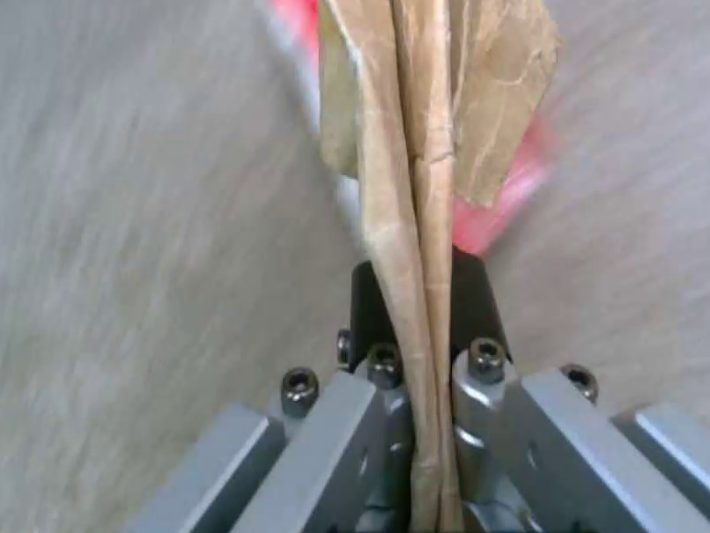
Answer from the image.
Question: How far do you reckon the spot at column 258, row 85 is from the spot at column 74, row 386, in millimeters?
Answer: They're about 136 mm apart.

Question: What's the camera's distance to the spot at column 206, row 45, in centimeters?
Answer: Estimated at 23.3 cm.

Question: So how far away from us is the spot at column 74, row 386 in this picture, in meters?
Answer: About 0.191 m from the camera.

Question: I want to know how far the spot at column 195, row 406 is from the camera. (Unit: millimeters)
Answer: Close to 188 mm.

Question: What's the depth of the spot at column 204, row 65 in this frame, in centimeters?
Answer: Roughly 23.0 cm from the viewpoint.

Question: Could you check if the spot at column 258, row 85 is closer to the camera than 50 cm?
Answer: Yes

